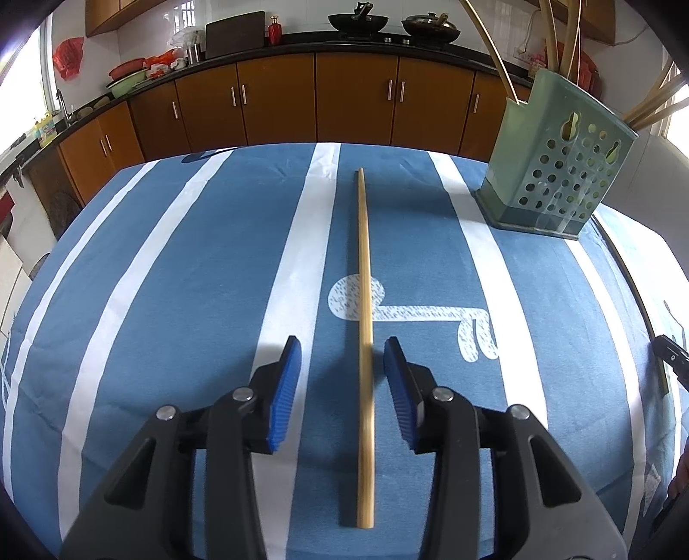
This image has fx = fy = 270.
- the chopstick near (364, 344) distance to camera (centimeters): 12.6
- the spot at (127, 307) distance to camera (centimeters): 13.5
- the spot at (204, 134) distance to camera (centimeters): 112.8
- the spot at (196, 386) distance to camera (centimeters): 11.0
- the spot at (225, 320) distance to camera (centimeters): 13.5
- the spot at (537, 115) distance to camera (centimeters): 11.6
